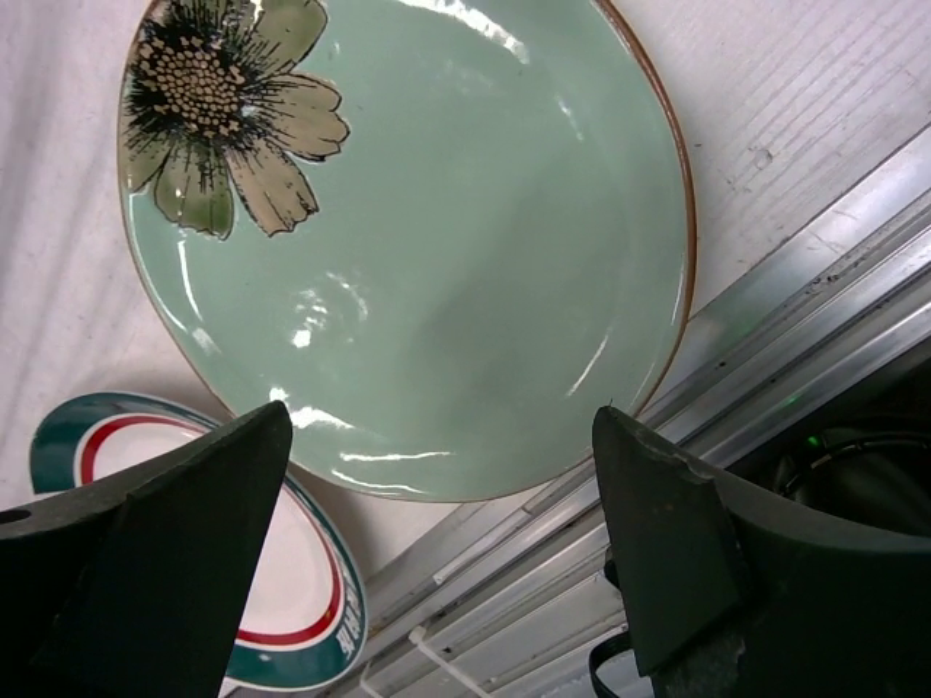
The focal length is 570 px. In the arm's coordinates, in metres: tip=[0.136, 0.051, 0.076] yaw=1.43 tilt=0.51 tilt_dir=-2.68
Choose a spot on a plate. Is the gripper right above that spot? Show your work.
Plate: at (409, 211)
Going straight down, the gripper lands at: (501, 328)
Error right in the image ≈ -0.034 m
Error up in the image ≈ 0.039 m
Image right, in the arm's axes = (cos(yaw), sin(yaw)) = (cos(1.43), sin(1.43)) = (0.140, 0.990)
Image up, in the arm's axes = (-sin(yaw), cos(yaw)) = (-0.990, 0.140)
Move = error right × image right + error up × image up = -0.034 × (0.140, 0.990) + 0.039 × (-0.990, 0.140) = (-0.043, -0.028) m
Goal = tip + move = (0.136, 0.051) + (-0.043, -0.028) = (0.093, 0.023) m
Length of the move = √((-0.043)² + (-0.028)²) = 0.051 m
Lined up (within 0.02 m)? 0.051 ≥ 0.02, so no
